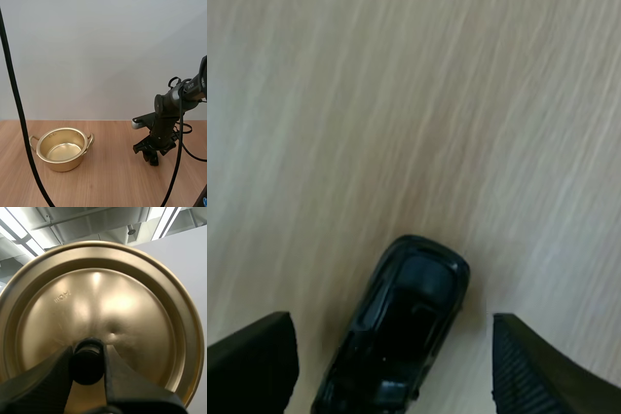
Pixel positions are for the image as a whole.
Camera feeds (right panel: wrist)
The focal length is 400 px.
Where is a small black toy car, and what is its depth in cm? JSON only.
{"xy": [393, 355], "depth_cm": 11.7}
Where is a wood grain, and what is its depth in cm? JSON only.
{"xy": [571, 123], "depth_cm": 13.1}
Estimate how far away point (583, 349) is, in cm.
14.1
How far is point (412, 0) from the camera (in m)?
0.123
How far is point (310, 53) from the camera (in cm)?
12.2
